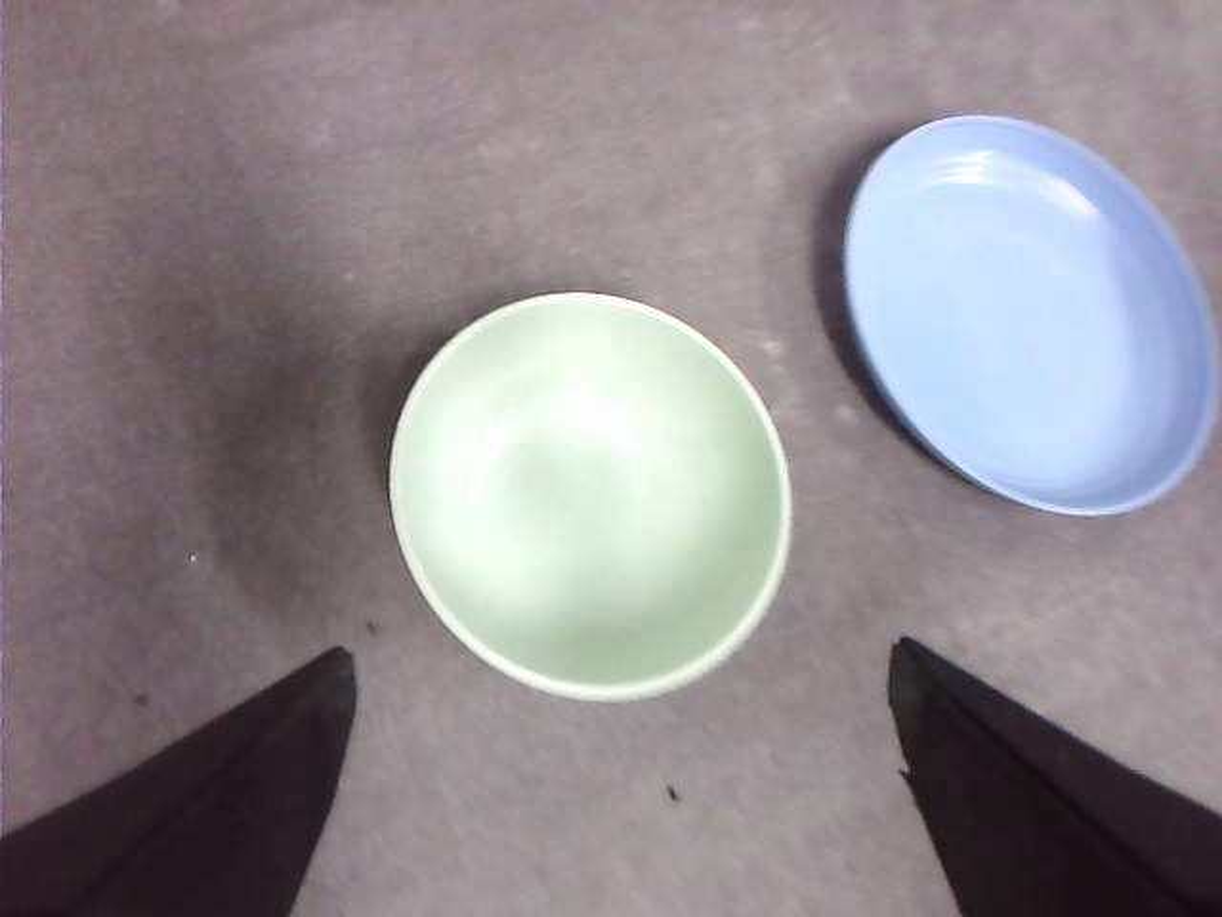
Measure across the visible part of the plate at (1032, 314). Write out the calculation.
True span ~ 20.1 cm
Opposite edges: (902, 136), (1156, 499)
Apparent span = sqrt((1156 - 902)**2 + (499 - 136)**2) = 443 px
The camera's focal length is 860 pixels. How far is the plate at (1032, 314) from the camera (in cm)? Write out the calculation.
Depth = focal length * true span / apparent span = 860 * 20.1 / 443 = 39.0 cm
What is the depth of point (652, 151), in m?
0.397
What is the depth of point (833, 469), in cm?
37.8
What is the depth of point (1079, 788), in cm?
8.1
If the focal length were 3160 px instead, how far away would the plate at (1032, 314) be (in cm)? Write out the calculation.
Depth = focal length * true span / apparent span = 3160 * 20.1 / 443 = 143.4 cm
